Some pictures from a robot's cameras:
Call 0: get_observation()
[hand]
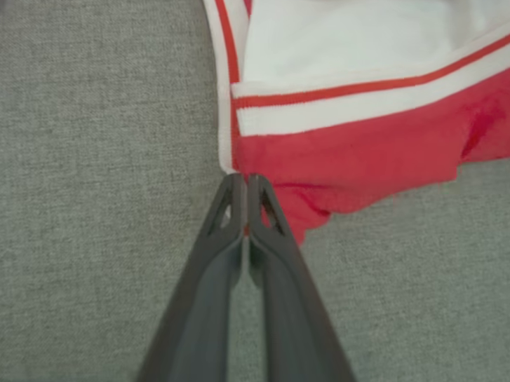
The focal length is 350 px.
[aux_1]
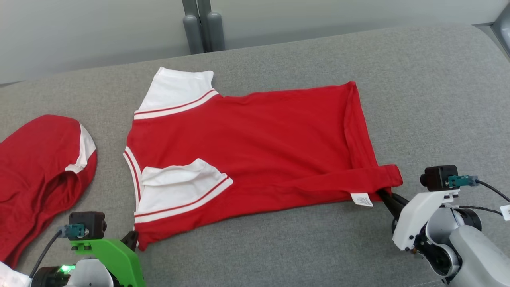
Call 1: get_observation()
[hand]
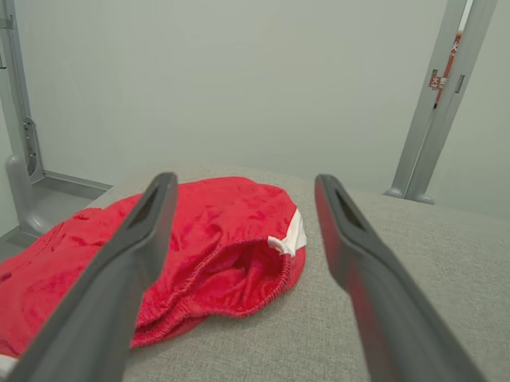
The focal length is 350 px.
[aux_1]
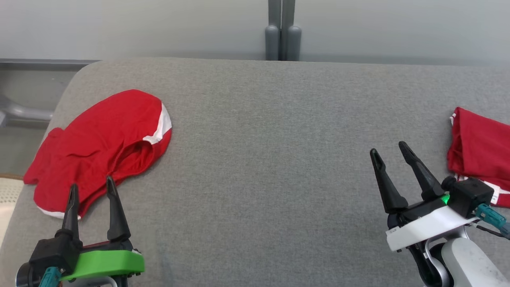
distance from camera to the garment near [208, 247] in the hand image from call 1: 294 millimeters.
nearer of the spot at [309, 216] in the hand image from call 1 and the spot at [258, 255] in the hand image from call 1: The spot at [258, 255] in the hand image from call 1.
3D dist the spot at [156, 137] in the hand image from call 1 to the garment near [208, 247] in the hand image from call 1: 638 millimeters.
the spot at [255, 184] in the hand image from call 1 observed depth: 394 millimeters.
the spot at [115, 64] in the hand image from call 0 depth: 129 millimeters.
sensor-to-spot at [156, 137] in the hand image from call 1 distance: 865 millimeters.
